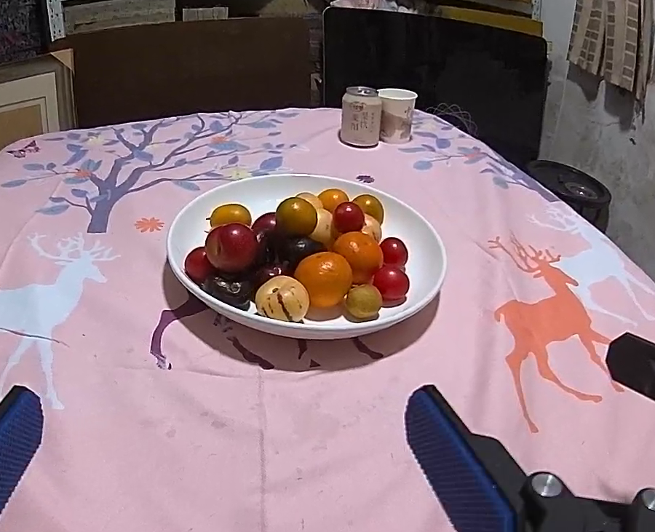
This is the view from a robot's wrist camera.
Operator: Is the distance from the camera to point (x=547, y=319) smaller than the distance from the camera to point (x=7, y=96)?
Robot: Yes
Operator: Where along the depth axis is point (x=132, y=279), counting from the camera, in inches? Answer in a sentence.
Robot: The camera is 15.0 inches from point (x=132, y=279).
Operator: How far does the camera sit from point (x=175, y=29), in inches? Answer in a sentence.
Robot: The camera is 50.6 inches from point (x=175, y=29).
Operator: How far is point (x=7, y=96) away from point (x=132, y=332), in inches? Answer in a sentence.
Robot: The distance is about 53.2 inches.
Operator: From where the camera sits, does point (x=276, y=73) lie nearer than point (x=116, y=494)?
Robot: No
